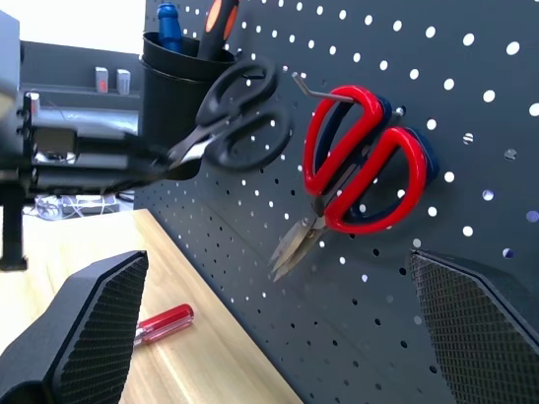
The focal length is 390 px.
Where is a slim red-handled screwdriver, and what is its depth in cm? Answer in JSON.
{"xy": [222, 15], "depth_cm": 32.5}
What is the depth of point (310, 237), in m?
0.289
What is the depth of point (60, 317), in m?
0.068
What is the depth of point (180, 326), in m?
0.430
